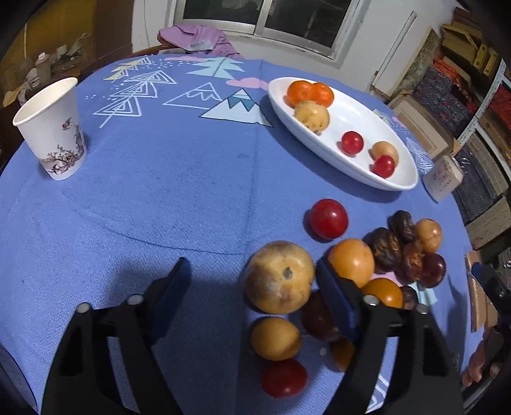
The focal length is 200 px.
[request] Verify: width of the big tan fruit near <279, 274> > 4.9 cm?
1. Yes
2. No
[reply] 2
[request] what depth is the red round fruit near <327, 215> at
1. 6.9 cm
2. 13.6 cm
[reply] 2
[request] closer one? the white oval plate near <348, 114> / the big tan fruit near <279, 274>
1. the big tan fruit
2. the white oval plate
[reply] 1
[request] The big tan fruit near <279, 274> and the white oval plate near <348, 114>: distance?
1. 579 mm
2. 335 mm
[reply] 2
